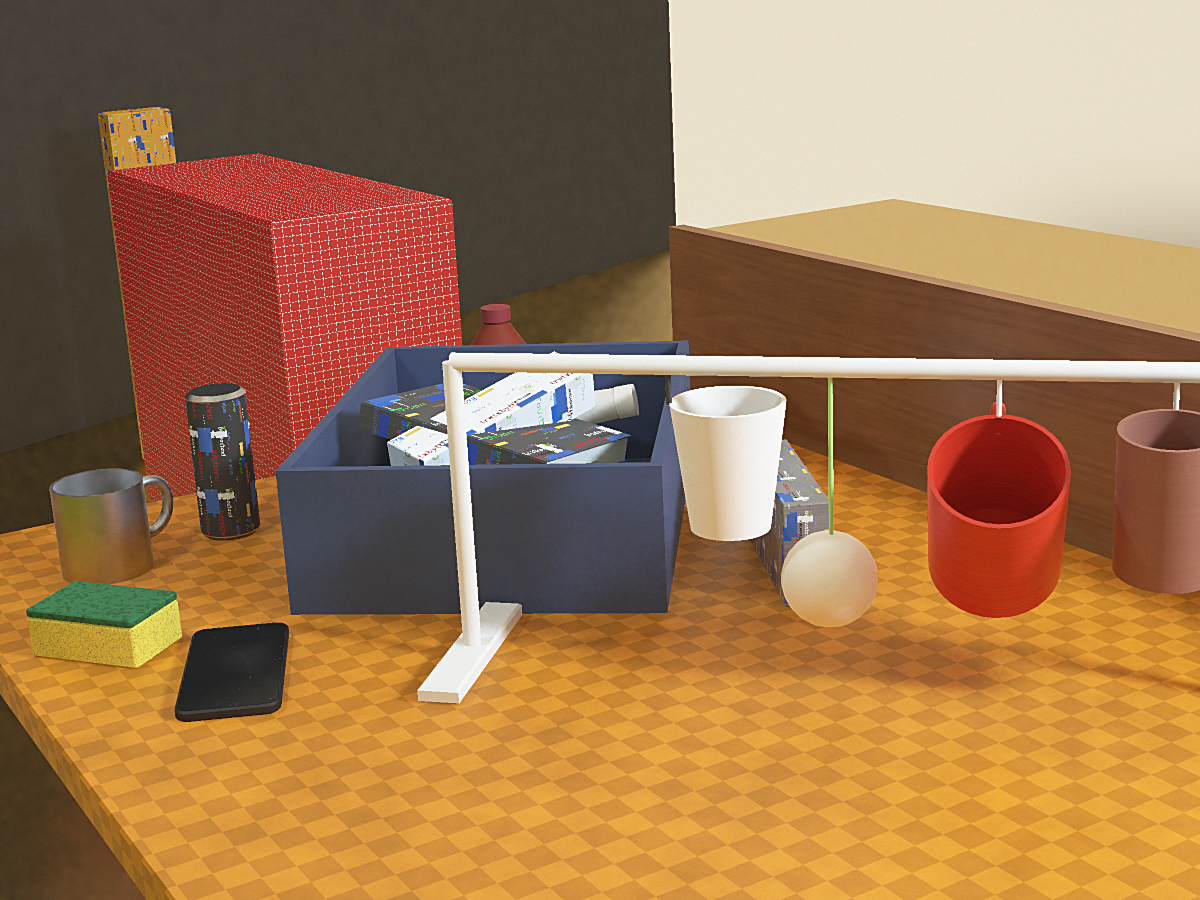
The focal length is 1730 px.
Point x=646, y=589 or the mug located at x=1158, y=501: which one is farther away from the camera?
=> point x=646, y=589
How far off is the ball located at x=829, y=578 from the mug located at x=1158, y=501? [m]
=> 0.22
Compute the norm of the vector from the phone located at x=233, y=672 to point x=640, y=159. [m]
=> 5.37
